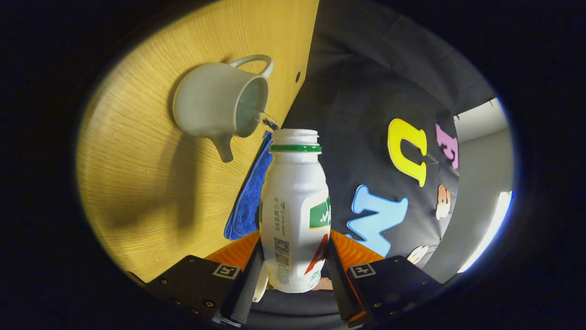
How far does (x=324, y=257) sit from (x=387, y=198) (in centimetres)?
51.9

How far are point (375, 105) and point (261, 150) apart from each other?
0.570 metres

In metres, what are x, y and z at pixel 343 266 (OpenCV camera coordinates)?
(0.031, 0.071, 0.070)

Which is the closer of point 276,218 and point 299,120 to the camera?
point 276,218

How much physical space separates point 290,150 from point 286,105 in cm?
52.9

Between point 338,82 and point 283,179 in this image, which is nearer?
point 283,179

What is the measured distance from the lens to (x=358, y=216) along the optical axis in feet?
1.559

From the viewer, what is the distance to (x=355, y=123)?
1.792 feet

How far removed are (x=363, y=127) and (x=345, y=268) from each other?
601 mm

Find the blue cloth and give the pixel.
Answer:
(247, 201)

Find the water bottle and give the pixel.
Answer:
(295, 211)

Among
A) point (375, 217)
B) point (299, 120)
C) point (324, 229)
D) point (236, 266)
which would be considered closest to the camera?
point (236, 266)

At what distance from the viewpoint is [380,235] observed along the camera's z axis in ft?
1.519

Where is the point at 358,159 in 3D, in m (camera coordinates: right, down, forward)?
(0.245, -0.037, 0.514)

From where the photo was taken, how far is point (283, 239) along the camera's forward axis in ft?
0.284

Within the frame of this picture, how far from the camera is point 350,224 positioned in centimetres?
47.1

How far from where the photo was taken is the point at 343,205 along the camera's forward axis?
1.591ft

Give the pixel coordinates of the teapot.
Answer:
(219, 107)

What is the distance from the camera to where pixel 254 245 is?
9.9cm

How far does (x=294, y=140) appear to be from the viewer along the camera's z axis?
0.294ft

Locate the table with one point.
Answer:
[150,184]
